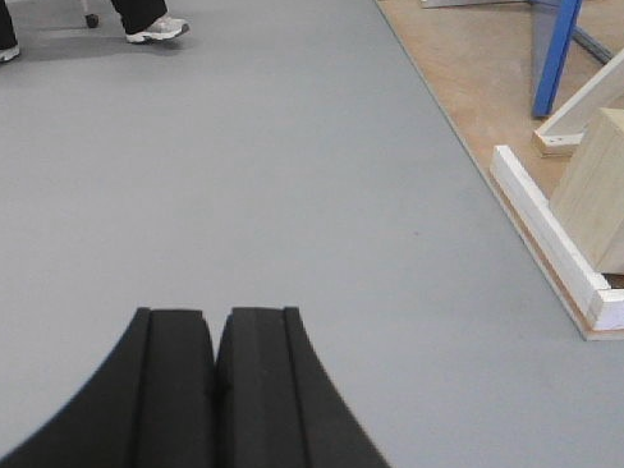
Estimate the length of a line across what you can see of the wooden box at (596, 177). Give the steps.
Physical size ≈ 30.2 cm
Edge pixels: (596, 114), (596, 270)
Size in the image = 270 - 114 = 156 px
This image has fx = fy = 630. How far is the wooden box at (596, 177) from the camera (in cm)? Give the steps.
Depth = focal length * physical size / size in the image = 630 * 30.2 / 156 = 122.0 cm
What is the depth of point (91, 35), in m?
2.566
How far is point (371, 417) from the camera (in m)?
1.103
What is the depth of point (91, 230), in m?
1.559
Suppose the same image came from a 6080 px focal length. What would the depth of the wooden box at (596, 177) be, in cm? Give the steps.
Depth = focal length * physical size / size in the image = 6080 * 30.2 / 156 = 1177.0 cm
